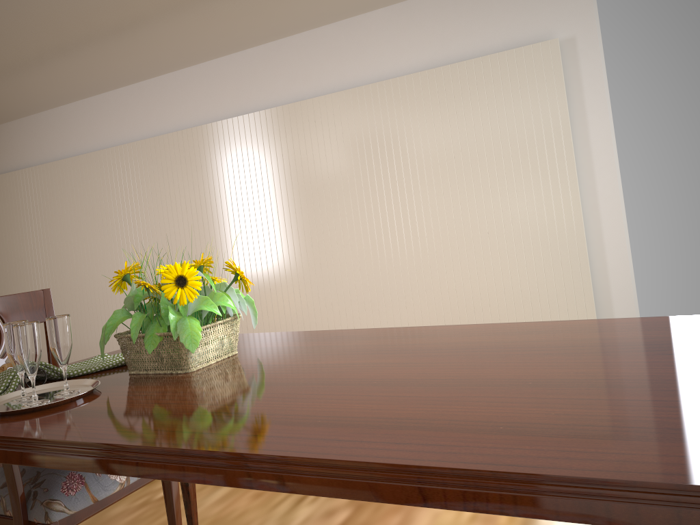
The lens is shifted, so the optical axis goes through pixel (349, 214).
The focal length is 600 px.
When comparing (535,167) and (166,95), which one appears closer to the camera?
(535,167)

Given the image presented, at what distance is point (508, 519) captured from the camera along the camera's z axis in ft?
6.46

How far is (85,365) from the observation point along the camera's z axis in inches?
54.2

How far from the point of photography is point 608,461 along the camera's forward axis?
0.56 metres

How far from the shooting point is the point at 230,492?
8.06ft

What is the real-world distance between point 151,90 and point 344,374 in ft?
14.9

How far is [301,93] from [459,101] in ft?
3.99

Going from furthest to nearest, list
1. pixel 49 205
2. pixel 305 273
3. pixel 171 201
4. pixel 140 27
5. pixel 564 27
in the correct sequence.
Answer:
pixel 49 205 → pixel 171 201 → pixel 305 273 → pixel 140 27 → pixel 564 27

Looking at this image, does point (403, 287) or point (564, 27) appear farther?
point (403, 287)

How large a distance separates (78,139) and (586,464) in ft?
18.6

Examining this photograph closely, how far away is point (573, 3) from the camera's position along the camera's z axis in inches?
140

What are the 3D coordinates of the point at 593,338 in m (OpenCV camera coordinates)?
(0.42, 0.22, 1.05)

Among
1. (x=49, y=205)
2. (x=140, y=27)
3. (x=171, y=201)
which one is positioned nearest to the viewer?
(x=140, y=27)

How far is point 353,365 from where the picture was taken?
1078 millimetres

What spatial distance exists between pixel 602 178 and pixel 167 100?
3392mm

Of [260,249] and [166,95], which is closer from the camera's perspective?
[260,249]

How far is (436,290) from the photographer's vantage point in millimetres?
3917

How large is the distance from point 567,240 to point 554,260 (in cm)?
14

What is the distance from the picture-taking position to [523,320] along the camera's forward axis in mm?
3675

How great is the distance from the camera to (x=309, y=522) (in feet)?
6.95

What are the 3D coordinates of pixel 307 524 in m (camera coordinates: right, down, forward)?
(-0.15, 1.08, 2.10)

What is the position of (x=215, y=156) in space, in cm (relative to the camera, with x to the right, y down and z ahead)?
(-104, -44, 469)

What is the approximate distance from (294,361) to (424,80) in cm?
302
